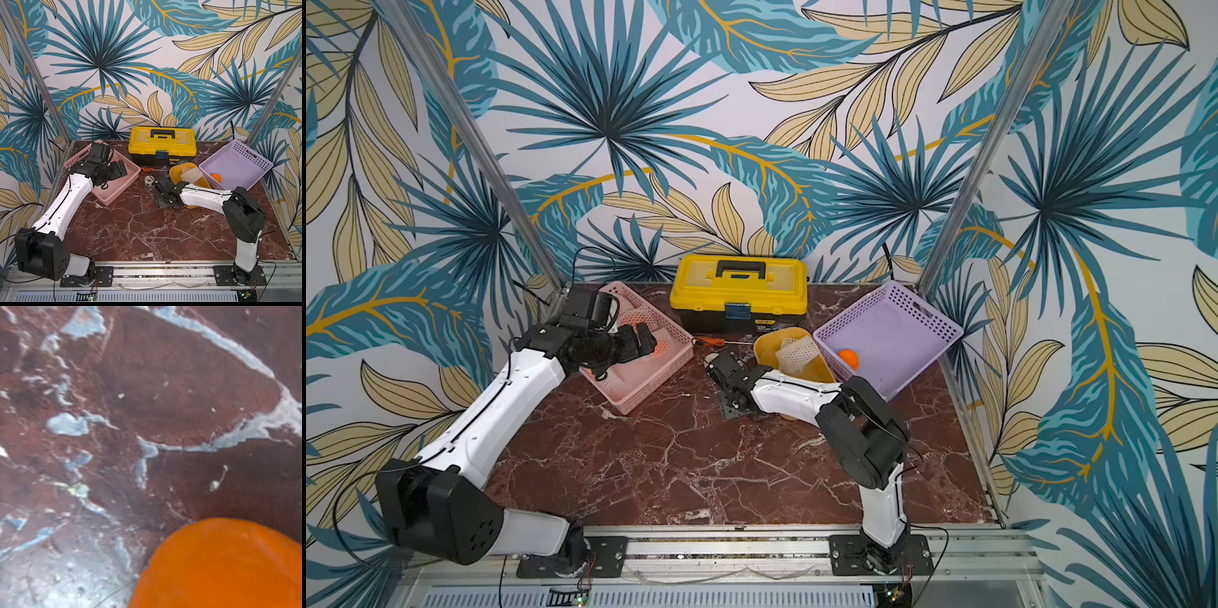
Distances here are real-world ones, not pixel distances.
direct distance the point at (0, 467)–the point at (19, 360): 3.4 cm
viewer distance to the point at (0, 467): 12.7 cm
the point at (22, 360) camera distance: 12.3 cm
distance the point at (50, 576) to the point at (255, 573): 7.9 cm
